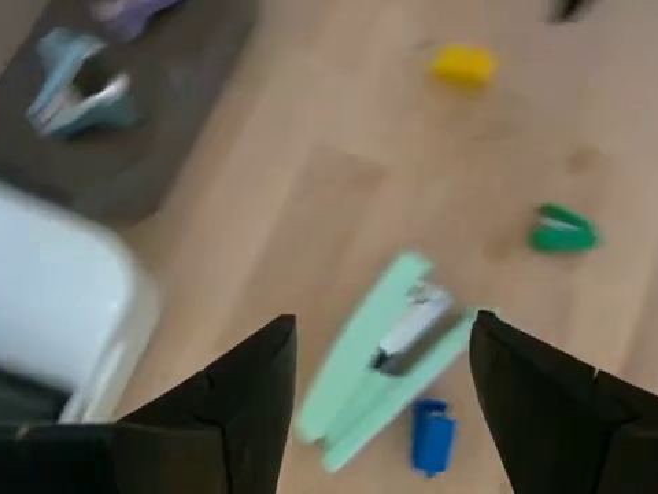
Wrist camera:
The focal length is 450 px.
From the camera, how far is the mint-green stapler at pixel (383, 356)?
about 236 mm
How far is the spot at (446, 469) from where the picture was taken?
about 251 mm
What distance separates the spot at (625, 376) from the mint-green stapler at pixel (383, 356)?
about 159 mm
what depth is the spot at (274, 369) at
about 82 mm
How much farther away does the spot at (647, 281) sit than the spot at (37, 308)?
about 53 mm
How far from the camera would you say the spot at (155, 76) is?
about 283 mm
i need the depth for the spot at (625, 376)
about 267 mm
How far does the spot at (236, 19) lie from the point of view of this shot?
about 292 mm
